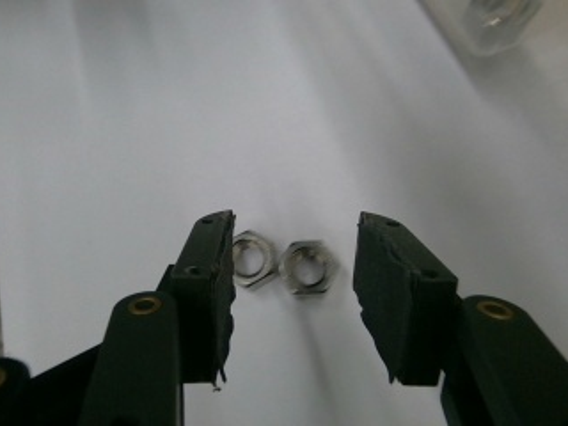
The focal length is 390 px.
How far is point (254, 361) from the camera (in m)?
0.15
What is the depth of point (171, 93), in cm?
19.4
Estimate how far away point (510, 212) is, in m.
0.15
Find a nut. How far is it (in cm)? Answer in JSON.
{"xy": [307, 252], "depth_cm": 15.5}
